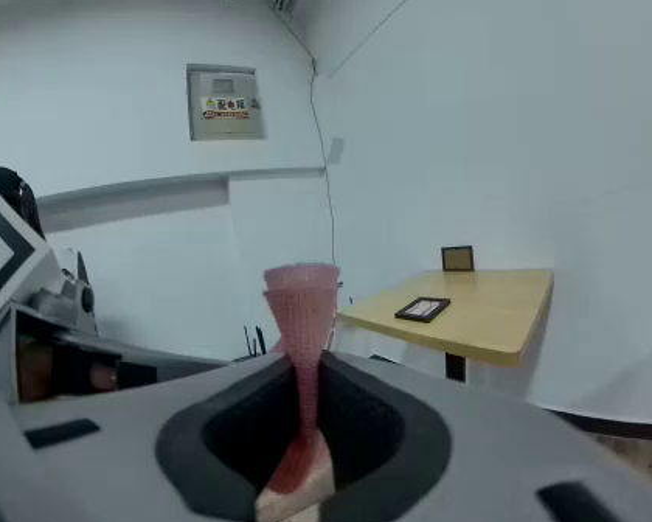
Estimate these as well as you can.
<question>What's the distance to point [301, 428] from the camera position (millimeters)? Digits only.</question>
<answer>99</answer>
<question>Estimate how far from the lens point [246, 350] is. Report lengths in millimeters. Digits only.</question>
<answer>1311</answer>
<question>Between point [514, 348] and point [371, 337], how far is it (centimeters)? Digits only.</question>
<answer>130.0</answer>
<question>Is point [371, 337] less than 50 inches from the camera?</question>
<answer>No.</answer>
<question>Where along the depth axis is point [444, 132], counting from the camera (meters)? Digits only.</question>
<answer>0.903</answer>
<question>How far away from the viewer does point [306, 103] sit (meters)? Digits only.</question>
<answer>1.406</answer>
